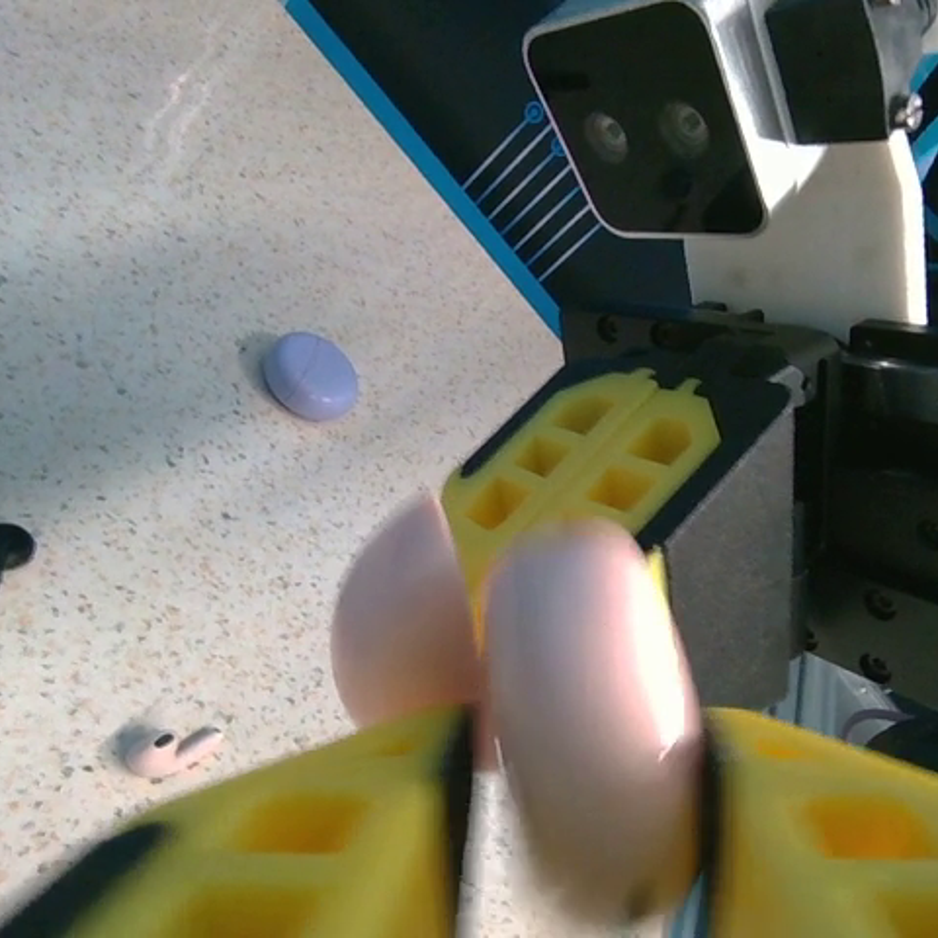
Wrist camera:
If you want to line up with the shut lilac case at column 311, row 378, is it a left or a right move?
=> left
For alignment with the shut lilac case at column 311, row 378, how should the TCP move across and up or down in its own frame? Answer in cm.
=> left: 14 cm / down: 6 cm
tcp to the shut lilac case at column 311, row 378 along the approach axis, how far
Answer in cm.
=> approximately 29 cm
